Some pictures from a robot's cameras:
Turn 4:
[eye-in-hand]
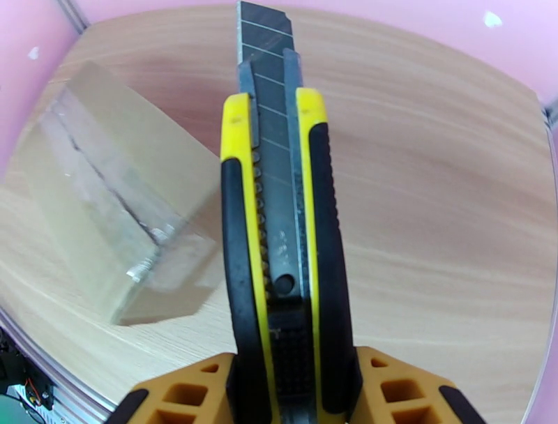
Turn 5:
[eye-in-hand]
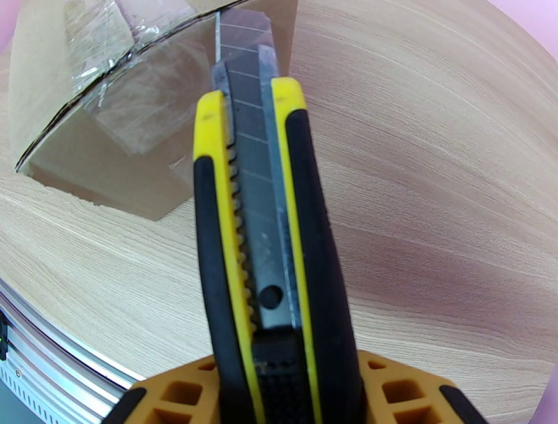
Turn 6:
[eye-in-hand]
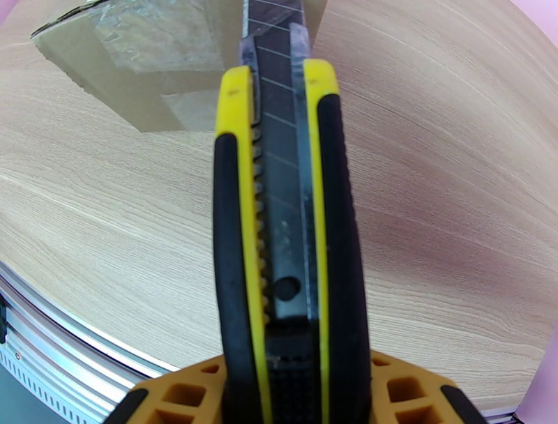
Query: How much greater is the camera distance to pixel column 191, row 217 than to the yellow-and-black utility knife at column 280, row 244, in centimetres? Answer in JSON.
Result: {"result_cm": 16.6}
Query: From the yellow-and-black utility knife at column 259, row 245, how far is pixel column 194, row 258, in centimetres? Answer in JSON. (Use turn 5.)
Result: {"result_cm": 17.9}
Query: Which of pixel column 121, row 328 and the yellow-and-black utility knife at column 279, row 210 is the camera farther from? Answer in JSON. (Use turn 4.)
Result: {"result": "pixel column 121, row 328"}
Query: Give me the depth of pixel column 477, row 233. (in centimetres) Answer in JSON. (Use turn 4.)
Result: {"result_cm": 32.5}
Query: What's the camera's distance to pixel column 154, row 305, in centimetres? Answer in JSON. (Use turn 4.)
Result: {"result_cm": 19.5}
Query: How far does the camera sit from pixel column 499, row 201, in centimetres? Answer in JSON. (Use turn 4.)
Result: {"result_cm": 33.4}
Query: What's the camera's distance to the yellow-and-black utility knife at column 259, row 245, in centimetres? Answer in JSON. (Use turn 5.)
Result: {"result_cm": 6.5}
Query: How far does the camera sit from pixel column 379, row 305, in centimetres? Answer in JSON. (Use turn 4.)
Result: {"result_cm": 30.9}
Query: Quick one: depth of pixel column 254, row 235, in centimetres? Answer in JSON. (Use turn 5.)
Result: {"result_cm": 6.5}
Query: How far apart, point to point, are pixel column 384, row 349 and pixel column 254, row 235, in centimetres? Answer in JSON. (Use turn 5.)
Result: {"result_cm": 21.9}
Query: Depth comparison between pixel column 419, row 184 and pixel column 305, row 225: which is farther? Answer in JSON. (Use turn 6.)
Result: {"result": "pixel column 419, row 184"}
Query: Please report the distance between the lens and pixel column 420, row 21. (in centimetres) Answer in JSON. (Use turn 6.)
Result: {"result_cm": 25.7}
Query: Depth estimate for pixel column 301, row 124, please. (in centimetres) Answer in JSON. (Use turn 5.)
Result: {"result_cm": 6.6}
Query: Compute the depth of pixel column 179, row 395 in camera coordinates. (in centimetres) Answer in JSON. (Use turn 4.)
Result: {"result_cm": 6.7}
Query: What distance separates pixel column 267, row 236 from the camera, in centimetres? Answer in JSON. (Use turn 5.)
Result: {"result_cm": 6.5}
